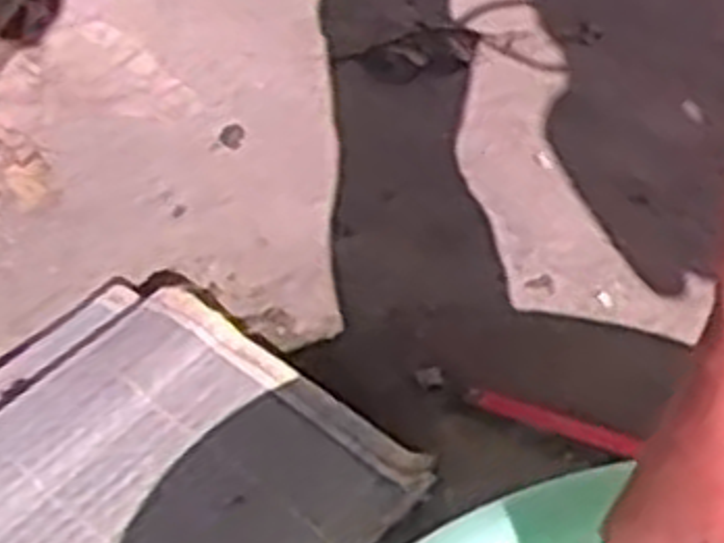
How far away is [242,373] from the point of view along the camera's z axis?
0.687 m

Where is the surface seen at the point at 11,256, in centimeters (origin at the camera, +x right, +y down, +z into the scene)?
(-18.5, -0.8, 78.8)

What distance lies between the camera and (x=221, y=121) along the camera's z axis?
862 mm

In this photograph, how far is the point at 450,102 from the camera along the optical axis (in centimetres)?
86.2

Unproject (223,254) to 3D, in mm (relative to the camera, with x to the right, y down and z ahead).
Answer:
(-73, -9, 783)

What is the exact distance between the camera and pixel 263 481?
0.646 m

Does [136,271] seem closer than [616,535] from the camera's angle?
No

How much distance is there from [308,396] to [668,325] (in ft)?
0.583

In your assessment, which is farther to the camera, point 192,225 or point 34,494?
point 192,225

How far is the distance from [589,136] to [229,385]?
285 mm

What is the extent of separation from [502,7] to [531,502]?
1.669ft

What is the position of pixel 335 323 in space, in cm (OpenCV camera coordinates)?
(-1.3, 2.6, 73.6)

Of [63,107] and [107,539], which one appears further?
[63,107]

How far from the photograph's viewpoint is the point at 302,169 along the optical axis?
830 mm

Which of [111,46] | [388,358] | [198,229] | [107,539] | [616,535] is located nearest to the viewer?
[616,535]

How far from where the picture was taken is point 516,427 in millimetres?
683

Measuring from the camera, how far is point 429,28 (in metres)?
0.898

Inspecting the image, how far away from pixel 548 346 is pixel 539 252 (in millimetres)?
63

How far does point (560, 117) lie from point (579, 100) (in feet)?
0.062

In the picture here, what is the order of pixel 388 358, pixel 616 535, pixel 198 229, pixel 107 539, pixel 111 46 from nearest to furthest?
pixel 616 535 < pixel 107 539 < pixel 388 358 < pixel 198 229 < pixel 111 46

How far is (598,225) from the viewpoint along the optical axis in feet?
2.478

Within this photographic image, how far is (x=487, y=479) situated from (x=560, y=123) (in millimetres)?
273

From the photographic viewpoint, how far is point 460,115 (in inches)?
33.66
